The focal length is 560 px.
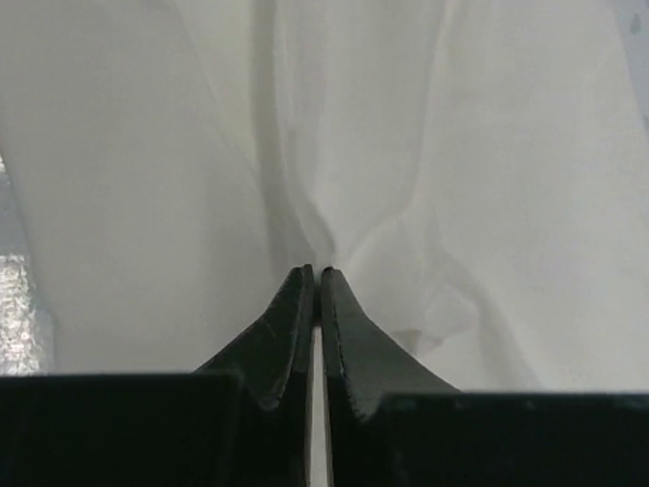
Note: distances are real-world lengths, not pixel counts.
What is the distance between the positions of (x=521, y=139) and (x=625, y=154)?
0.048m

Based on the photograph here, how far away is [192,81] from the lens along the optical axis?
0.588 ft

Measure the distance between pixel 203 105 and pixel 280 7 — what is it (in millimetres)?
42

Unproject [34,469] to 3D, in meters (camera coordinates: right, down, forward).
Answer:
(-0.016, 0.013, 0.031)

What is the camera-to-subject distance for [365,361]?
8.6 cm

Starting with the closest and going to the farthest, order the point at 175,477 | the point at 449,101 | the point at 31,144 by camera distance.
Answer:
the point at 175,477
the point at 31,144
the point at 449,101

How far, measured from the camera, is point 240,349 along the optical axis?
0.091 m

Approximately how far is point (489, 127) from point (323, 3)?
0.246 ft

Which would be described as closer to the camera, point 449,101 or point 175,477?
point 175,477

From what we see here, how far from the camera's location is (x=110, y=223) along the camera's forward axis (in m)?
0.179

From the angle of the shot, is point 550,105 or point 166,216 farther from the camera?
point 550,105

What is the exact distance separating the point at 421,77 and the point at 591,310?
113 millimetres

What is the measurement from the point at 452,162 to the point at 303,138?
0.057 meters

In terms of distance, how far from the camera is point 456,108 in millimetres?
199

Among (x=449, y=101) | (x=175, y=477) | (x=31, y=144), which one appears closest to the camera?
(x=175, y=477)

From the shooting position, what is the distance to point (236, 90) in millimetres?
181

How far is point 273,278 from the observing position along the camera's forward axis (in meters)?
0.184

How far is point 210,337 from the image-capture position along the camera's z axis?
18.5 centimetres

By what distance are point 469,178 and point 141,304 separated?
0.122m

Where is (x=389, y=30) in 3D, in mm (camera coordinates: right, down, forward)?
(23, -74, 191)

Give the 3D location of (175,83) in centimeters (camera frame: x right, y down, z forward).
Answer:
(-4.8, -5.2, 17.9)

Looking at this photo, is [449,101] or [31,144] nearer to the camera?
[31,144]

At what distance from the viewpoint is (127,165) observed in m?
0.179
